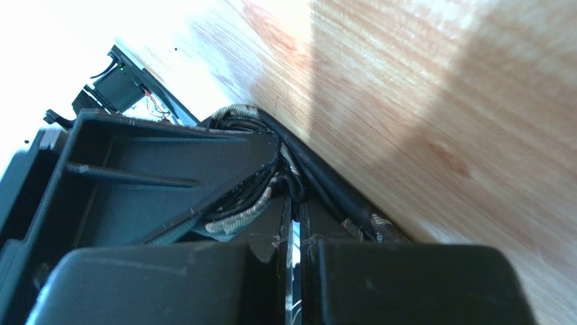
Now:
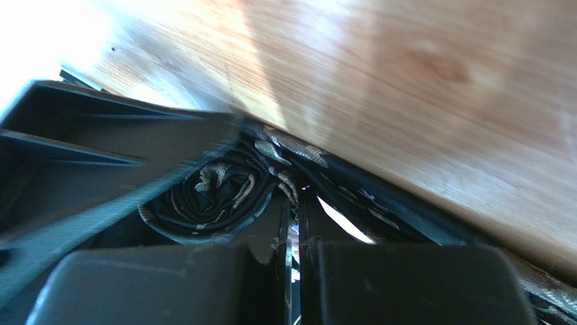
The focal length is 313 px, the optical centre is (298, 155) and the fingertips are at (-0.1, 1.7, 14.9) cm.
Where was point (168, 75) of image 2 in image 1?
[219, 83]
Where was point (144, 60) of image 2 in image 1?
[201, 66]
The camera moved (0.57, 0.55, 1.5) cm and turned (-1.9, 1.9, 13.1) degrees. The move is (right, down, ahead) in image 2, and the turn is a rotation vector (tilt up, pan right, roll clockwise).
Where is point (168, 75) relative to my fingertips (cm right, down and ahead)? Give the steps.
Match in image 1: (219, 83)
Lens distortion: small
Corrected for the turn = (219, 83) rotated by (1.9, -1.9, -13.1) degrees = (192, 93)
Disparity in x = 192 - 168 = 24 px
Pixels from centre = 192 - 298 = -106 px
Depth = (focal length * move right - pixels from centre * move ahead) / disparity = (313 * 0.57 - (-106) * 1.5) / 24 = (178.41 - (-159)) / 24 = 337.41 / 24 = 14.1 cm
Right of the camera = (x - centre x) * depth / focal length = (168 - 298) * 14.1 / 313 = -5.9 cm
Down from the camera = (y - centre y) * depth / focal length = (75 - 155) * 14.1 / 313 = -3.6 cm
Offset = (right, down, depth) - fingertips = (-5.9, -3.6, 14.1) - (-0.1, 1.7, 14.9) = (-5.8, -5.3, -0.8) cm
Between the fingers? no
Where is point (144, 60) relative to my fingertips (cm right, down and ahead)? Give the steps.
Match in image 1: (201, 66)
Lens distortion: small
Corrected for the turn = (201, 66) rotated by (1.9, -1.9, -13.1) degrees = (169, 80)
Disparity in x = 169 - 144 = 25 px
Pixels from centre = 169 - 298 = -129 px
Depth = (focal length * move right - pixels from centre * move ahead) / disparity = (313 * 0.57 - (-129) * 1.5) / 25 = (178.41 - (-193.5)) / 25 = 371.91 / 25 = 14.9 cm
Right of the camera = (x - centre x) * depth / focal length = (144 - 298) * 14.9 / 313 = -7.3 cm
Down from the camera = (y - centre y) * depth / focal length = (60 - 155) * 14.9 / 313 = -4.5 cm
Offset = (right, down, depth) - fingertips = (-7.3, -4.5, 14.9) - (-0.1, 1.7, 14.9) = (-7.2, -6.2, 0.0) cm
Between the fingers? no
